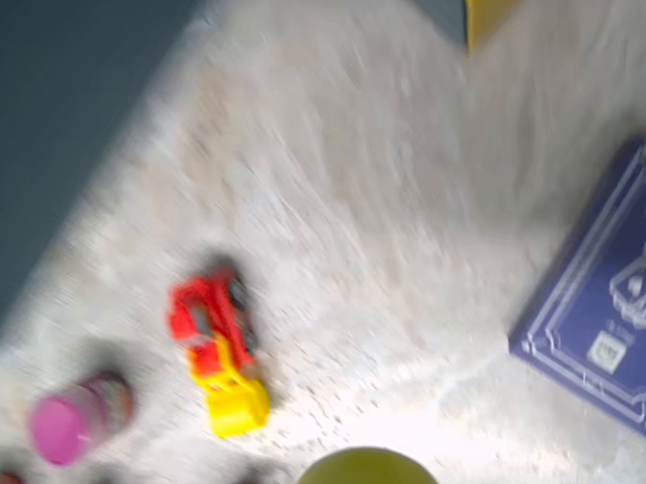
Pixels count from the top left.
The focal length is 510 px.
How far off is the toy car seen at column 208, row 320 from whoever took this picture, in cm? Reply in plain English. The toy car seen at column 208, row 320 appears at a camera distance of 21.7 cm.
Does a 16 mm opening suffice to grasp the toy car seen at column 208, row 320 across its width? No.
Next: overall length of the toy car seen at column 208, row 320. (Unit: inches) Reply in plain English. The estimated length of the toy car seen at column 208, row 320 is 2.7 in.
